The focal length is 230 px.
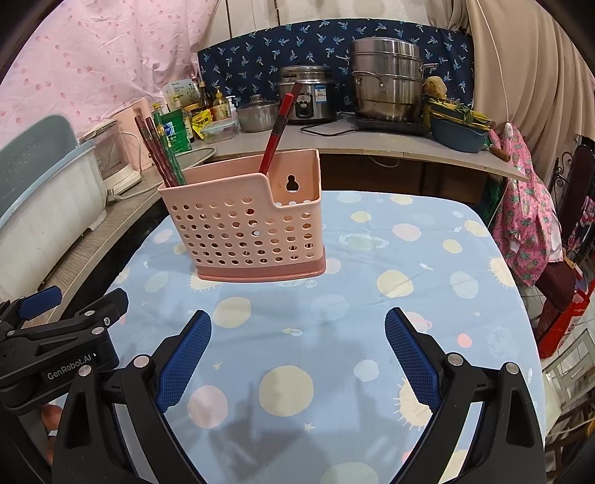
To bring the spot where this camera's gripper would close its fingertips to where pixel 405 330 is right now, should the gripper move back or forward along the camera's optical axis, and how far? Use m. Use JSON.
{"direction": "back", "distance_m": 0.041}

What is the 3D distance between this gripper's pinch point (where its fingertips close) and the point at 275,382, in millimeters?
116

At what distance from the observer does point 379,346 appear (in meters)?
0.211

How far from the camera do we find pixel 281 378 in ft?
0.654

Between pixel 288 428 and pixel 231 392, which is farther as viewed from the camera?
pixel 231 392

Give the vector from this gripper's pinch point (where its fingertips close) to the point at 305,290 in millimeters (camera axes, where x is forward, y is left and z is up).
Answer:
(151, -7, -12)

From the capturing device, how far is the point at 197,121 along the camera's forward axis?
0.855m

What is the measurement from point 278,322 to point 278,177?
171 millimetres

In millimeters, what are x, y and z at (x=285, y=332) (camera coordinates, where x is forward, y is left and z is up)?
(237, 15, -88)

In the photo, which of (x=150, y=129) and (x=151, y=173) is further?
(x=151, y=173)

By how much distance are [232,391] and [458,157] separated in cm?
78.0

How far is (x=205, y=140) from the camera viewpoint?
79.6cm

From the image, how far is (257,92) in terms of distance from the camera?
3.363 feet

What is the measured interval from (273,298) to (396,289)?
0.151 m

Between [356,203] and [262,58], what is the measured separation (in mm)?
1026

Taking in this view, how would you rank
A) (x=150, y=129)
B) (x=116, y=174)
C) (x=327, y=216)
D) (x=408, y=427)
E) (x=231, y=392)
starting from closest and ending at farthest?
1. (x=408, y=427)
2. (x=231, y=392)
3. (x=150, y=129)
4. (x=327, y=216)
5. (x=116, y=174)

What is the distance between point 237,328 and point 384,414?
18.2 centimetres

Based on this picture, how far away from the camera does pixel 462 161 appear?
0.517 meters

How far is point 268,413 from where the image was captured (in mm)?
173

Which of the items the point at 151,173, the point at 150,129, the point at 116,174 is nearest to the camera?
the point at 150,129

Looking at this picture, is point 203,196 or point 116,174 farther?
point 116,174

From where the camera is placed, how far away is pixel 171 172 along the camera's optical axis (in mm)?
247

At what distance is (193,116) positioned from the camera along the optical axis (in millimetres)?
838

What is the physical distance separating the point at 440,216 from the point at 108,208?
0.755 m

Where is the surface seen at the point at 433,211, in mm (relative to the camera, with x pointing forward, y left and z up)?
(378, -252, 72)

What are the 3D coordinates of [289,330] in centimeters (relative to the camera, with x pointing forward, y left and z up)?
(23.8, 1.0, -8.7)

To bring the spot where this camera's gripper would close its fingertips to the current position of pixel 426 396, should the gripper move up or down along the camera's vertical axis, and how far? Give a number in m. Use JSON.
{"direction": "down", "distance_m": 0.017}
